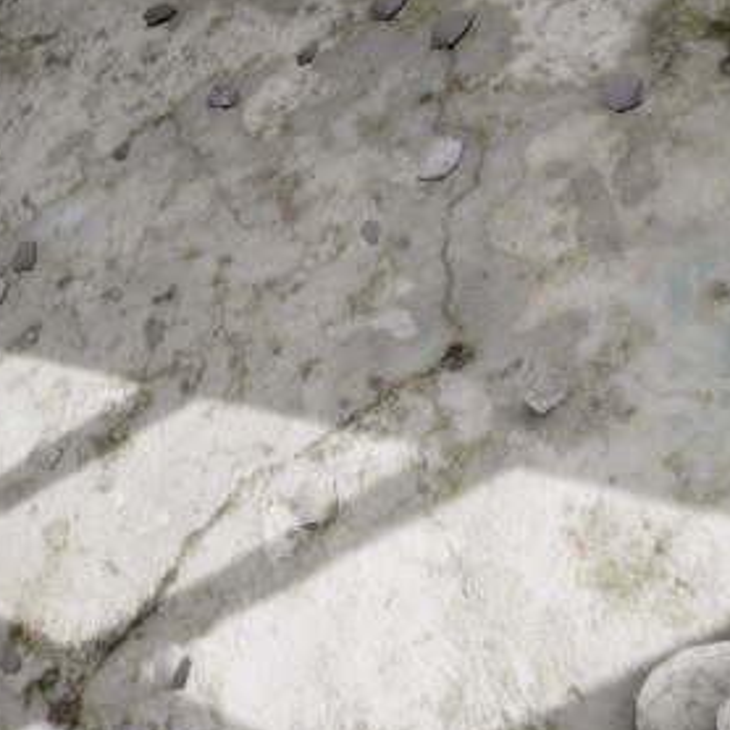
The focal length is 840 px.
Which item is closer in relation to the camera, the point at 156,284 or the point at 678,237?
the point at 678,237

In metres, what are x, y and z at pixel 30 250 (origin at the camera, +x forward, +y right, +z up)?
(4.08, -1.63, 0.54)

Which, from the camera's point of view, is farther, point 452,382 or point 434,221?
point 434,221

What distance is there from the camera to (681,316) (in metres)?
2.83

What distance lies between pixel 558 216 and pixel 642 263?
1.22 feet

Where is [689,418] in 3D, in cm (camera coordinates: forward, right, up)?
(267, 101, -18)

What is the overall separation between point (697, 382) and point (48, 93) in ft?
12.1

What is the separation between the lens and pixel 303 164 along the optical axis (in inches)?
146

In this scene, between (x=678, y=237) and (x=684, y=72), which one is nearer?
(x=678, y=237)

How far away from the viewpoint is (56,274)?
13.1 ft

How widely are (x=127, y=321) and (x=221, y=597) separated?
1370 mm

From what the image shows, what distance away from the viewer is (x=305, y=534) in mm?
2947

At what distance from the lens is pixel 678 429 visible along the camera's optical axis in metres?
2.67

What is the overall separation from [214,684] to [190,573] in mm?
418

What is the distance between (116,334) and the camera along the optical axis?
3680 millimetres

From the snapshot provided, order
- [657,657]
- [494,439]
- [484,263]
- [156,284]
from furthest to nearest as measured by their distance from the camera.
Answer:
[156,284], [484,263], [494,439], [657,657]

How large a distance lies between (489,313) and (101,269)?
1874mm

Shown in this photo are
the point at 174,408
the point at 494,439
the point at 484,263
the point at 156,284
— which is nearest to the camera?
the point at 494,439

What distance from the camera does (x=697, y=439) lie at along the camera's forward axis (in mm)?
2631

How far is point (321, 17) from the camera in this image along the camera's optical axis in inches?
161

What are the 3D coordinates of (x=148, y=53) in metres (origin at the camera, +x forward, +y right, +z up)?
(4.44, -1.13, 1.59)

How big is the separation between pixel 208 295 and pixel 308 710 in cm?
176

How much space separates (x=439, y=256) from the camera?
10.7ft
